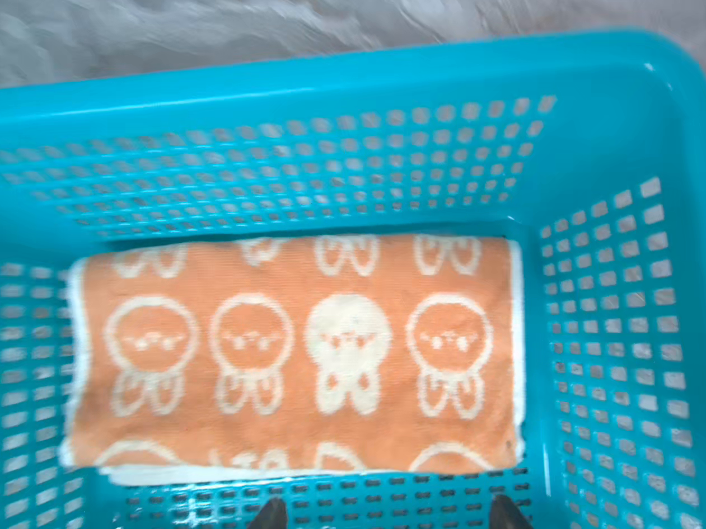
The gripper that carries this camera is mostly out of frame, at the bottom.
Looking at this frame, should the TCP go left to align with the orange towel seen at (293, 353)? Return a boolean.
True

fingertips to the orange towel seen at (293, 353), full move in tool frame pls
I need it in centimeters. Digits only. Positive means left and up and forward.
[5.4, -3.7, 12.5]

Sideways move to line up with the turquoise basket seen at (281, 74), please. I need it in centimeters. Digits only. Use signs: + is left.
3.8

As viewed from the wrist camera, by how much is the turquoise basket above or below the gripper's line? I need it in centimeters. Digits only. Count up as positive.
9.6

